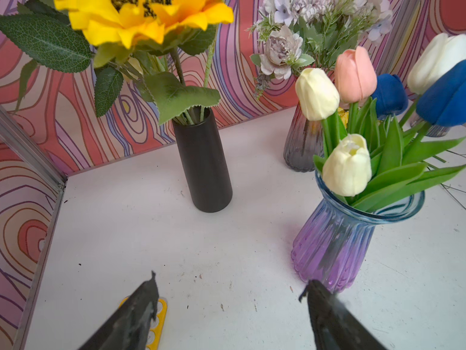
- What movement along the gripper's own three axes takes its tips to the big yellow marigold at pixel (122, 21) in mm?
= 49 to the left, 106 up and 51 forward
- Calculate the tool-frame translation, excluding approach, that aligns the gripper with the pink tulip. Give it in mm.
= 113 to the right and 82 up
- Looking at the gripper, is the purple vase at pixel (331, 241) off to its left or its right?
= right
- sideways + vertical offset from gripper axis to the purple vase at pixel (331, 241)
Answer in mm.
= 131 to the right and 96 down
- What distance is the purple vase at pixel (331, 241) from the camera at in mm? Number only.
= 259
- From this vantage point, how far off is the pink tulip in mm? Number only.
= 180
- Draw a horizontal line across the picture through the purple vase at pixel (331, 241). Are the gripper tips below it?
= yes
